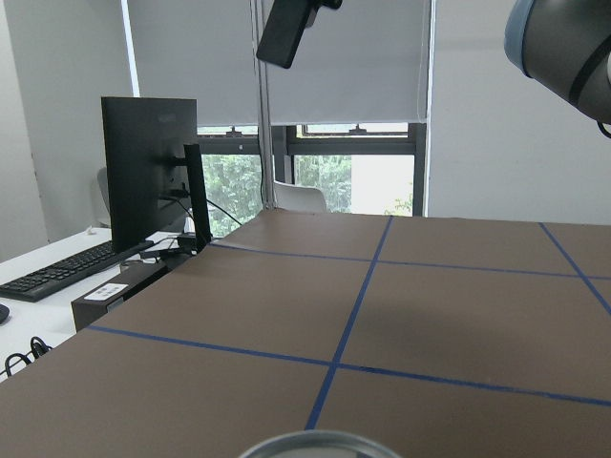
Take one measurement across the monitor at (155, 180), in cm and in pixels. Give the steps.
Physical size ≈ 31.1 cm
Edge pixels: (149, 98), (159, 230)
Size in pixels = √((159 - 149)² + (230 - 98)²) = 132 px
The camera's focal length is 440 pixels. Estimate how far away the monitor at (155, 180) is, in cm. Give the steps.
Depth = focal length · physical size / size in pixels = 440 · 31.1 / 132 = 103.7 cm
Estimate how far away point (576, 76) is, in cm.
35.6
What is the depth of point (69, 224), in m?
2.194
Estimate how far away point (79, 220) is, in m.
2.251
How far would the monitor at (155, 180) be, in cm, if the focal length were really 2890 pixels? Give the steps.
Depth = focal length · physical size / size in pixels = 2890 · 31.1 / 132 = 680.9 cm
